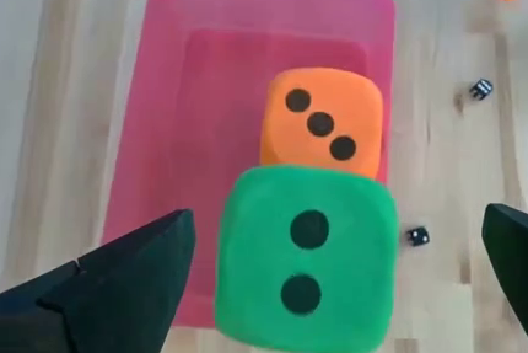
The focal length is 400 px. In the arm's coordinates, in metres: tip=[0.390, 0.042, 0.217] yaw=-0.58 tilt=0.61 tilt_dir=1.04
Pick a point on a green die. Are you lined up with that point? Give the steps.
Green die: at (303, 258)
Where the gripper would land if lowered straight down: (340, 241)
Gap right in the image ≈ -0.016 m
Gap up in the image ≈ -0.007 m
Image right, in the arm's axes = (cos(yaw), sin(yaw)) = (cos(-0.58), sin(-0.58)) = (0.836, -0.548)
Image up, in the arm's axes = (-sin(yaw), cos(yaw)) = (0.548, 0.836)
Move = gap right * image right + gap up * image up = -0.016 * (0.836, -0.548) + (-0.007) * (0.548, 0.836) = (-0.017, 0.003) m
New position = tip + move = (0.390, 0.042) + (-0.017, 0.003) = (0.373, 0.045) m
Length of the move = sqrt((-0.017)^2 + 0.003^2) = 0.017 m
Lined up (within 0.02 m)? 0.017 < 0.02, so yes
